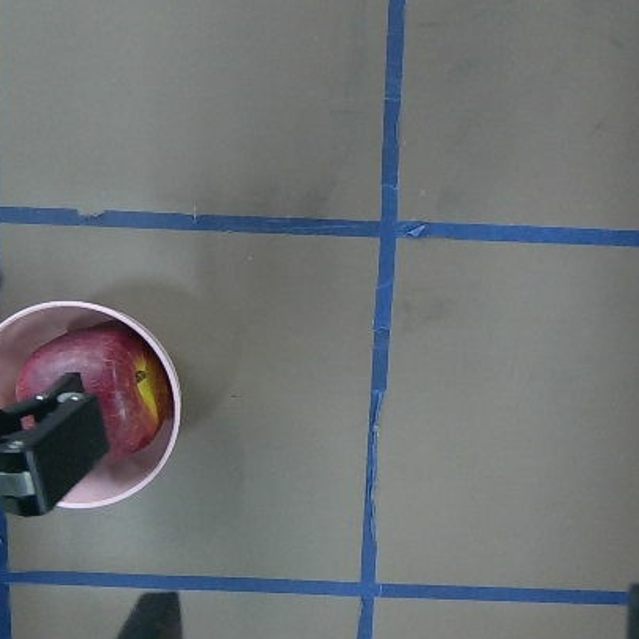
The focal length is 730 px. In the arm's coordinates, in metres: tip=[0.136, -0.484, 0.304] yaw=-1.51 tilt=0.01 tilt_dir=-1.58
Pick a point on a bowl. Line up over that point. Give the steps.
Bowl: pixel (123, 489)
Going straight down, the gripper lands at: (364, 383)
Offset right in the picture ≈ -0.139 m
Offset up in the picture ≈ -0.050 m
Picture right, in the arm's axes = (cos(yaw), sin(yaw)) = (cos(-1.51), sin(-1.51)) = (0.061, -0.998)
Picture up, in the arm's axes = (-sin(yaw), cos(yaw)) = (0.998, 0.061)
Move = offset right * picture right + offset up * picture up = -0.139 * (0.061, -0.998) + (-0.050) * (0.998, 0.061) = (-0.058, 0.136) m
Goal = tip + move = (0.136, -0.484) + (-0.058, 0.136) = (0.078, -0.348) m
Distance to move = sqrt((-0.058)^2 + 0.136^2) = 0.148 m
Lined up already (within 0.02 m)? 0.148 >= 0.02, so no
